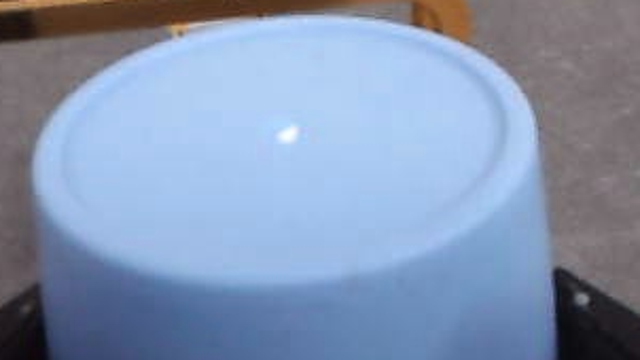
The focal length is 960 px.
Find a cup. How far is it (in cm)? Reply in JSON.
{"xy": [293, 227], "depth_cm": 9.2}
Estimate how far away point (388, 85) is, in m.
0.11
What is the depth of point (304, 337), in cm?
8.8
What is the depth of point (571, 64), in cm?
46.6
